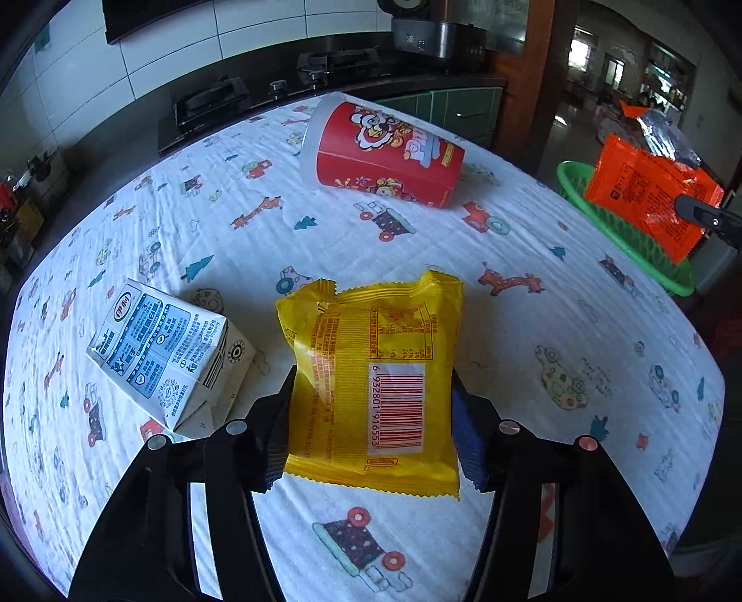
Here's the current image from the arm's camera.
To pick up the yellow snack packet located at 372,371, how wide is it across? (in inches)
2.3in
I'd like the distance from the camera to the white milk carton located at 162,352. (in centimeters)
11.9cm
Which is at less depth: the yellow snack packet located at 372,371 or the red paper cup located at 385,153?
the yellow snack packet
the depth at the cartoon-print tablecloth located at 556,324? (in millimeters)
168mm
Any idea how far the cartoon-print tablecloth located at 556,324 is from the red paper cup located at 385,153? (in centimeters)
17.0cm
